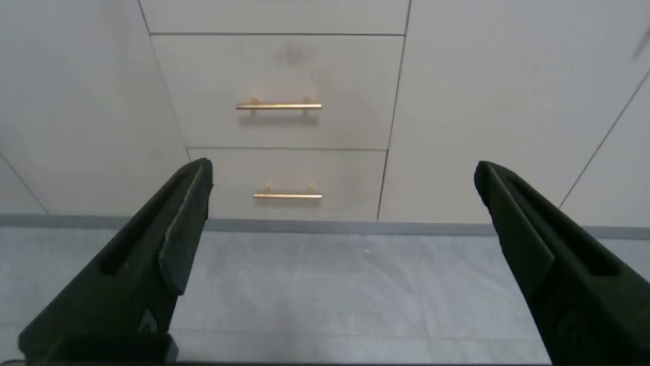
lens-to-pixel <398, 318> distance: 748 mm
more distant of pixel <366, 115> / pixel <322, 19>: pixel <366, 115>
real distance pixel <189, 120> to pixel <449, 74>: 448 mm
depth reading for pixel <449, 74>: 547 mm
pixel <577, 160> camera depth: 669 mm
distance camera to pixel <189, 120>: 621 mm
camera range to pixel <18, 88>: 587 mm
